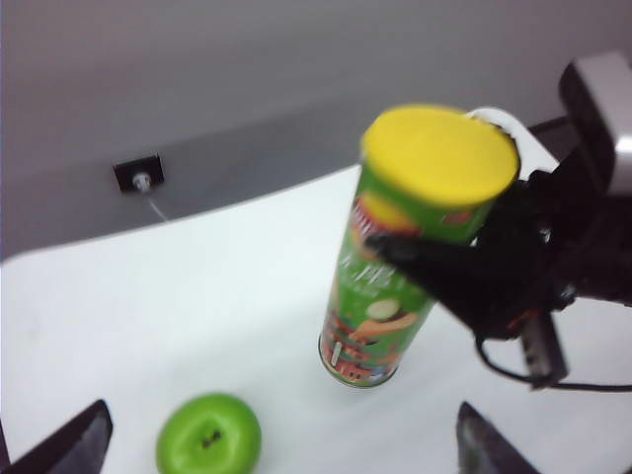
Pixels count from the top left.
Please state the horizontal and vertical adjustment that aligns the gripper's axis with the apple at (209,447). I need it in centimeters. left: 7.8 cm / down: 22.0 cm
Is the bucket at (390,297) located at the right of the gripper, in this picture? yes
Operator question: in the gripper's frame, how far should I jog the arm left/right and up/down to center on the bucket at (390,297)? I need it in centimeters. right: 4.6 cm / down: 7.7 cm
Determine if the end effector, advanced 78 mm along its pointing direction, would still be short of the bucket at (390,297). yes
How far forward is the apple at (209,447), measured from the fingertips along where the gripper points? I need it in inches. around 6.0 in
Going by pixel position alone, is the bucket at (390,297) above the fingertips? yes
